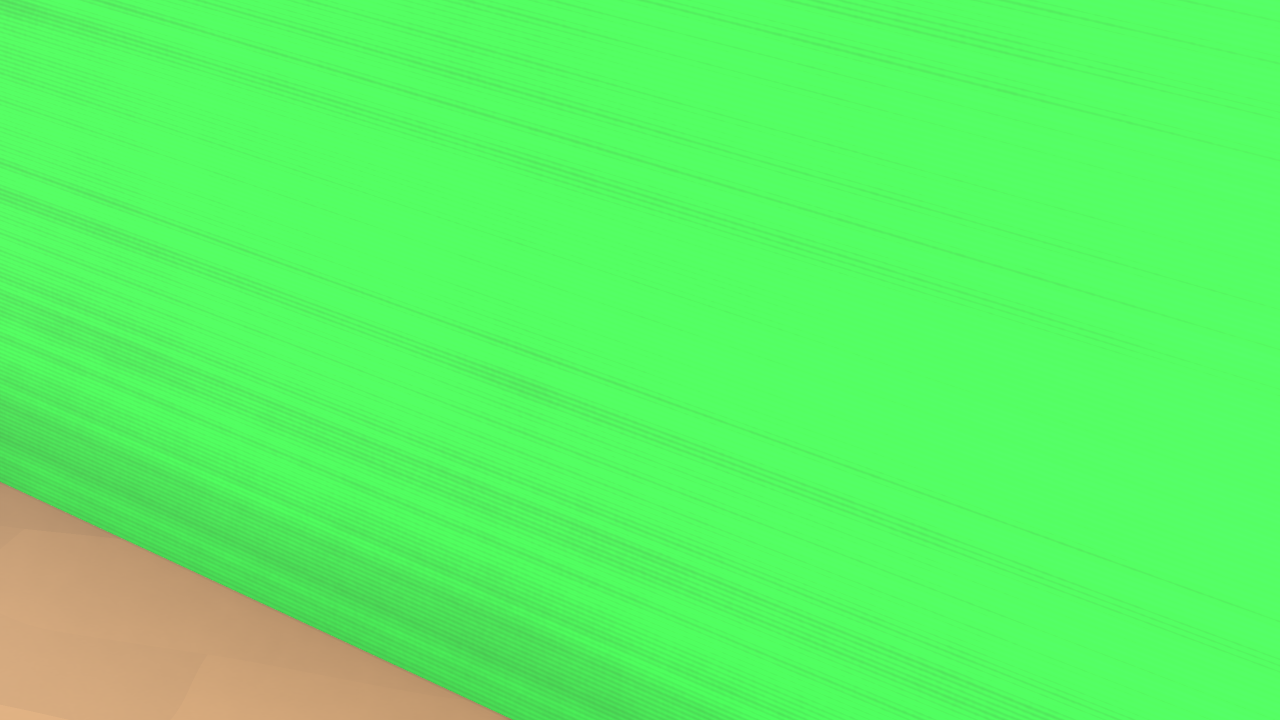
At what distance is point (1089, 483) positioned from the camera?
335 millimetres

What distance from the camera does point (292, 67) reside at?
0.409 metres

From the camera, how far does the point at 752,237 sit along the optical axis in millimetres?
360

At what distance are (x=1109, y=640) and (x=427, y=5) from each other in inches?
4.54

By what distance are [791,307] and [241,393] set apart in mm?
103

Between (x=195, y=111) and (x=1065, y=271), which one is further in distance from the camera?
(x=195, y=111)

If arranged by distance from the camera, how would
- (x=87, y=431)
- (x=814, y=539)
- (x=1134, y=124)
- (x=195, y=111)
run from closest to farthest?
(x=1134, y=124) → (x=814, y=539) → (x=195, y=111) → (x=87, y=431)

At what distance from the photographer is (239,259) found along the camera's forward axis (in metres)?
0.426

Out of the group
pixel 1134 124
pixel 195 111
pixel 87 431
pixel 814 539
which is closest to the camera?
pixel 1134 124

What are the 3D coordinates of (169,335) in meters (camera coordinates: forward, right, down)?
(0.441, -0.064, -0.003)

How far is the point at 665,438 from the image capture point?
37.8cm

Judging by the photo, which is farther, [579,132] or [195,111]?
[195,111]

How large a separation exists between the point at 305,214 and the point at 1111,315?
126 mm

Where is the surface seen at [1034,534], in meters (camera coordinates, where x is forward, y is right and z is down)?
(0.342, 0.042, 0.019)

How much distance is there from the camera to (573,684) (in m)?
0.400

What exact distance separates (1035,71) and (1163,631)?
0.194 ft

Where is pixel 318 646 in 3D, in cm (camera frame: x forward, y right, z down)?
(43.0, -4.3, 3.8)

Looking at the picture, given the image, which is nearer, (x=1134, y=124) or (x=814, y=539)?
(x=1134, y=124)

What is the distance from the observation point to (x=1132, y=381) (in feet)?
1.077

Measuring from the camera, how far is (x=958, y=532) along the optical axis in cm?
35.0

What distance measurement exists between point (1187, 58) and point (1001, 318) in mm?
38

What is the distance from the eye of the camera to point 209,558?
1.467 ft

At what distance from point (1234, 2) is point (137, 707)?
0.581 feet
